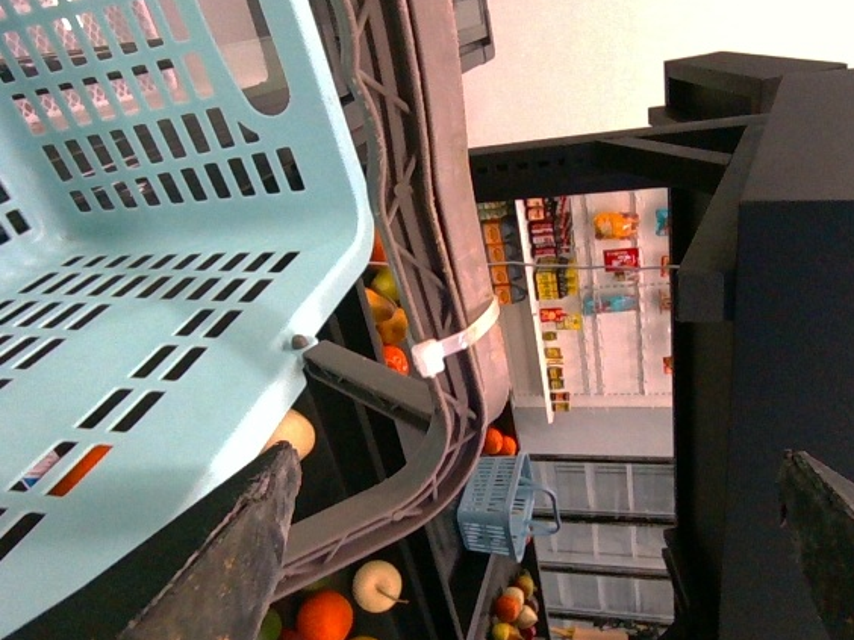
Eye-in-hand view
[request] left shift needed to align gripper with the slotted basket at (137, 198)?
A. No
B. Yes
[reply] B.
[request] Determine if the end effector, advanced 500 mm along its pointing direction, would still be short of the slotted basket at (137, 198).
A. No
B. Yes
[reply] A.
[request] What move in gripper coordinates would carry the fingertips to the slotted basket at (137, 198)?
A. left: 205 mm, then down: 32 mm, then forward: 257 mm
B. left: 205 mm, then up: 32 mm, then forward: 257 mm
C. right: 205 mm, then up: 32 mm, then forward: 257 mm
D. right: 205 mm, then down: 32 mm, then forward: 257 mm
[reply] A.
